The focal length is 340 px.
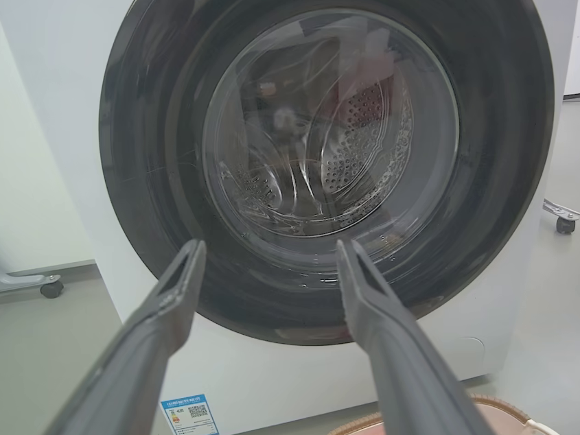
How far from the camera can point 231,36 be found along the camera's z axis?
307 millimetres

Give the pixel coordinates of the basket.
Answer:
(487, 414)

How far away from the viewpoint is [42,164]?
3.008ft

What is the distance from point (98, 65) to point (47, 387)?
29.55 inches

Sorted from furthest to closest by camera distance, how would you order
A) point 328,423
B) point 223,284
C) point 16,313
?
1. point 16,313
2. point 328,423
3. point 223,284

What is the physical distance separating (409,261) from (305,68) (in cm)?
27.4

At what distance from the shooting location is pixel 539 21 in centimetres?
34.3

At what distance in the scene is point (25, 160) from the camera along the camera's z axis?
90.2cm

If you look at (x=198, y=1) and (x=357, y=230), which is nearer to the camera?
(x=198, y=1)

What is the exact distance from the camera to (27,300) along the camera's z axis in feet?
3.340

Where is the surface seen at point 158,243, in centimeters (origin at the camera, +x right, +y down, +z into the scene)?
(-14.6, 2.9, 36.2)

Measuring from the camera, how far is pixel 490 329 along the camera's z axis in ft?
1.851

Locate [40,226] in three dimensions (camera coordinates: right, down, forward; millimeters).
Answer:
(-783, 25, 988)

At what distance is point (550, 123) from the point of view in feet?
1.274

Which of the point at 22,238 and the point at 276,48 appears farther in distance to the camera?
the point at 22,238

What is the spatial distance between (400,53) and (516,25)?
0.361 feet

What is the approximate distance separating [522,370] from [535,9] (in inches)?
25.39

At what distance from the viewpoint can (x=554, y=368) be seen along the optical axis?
0.662 meters
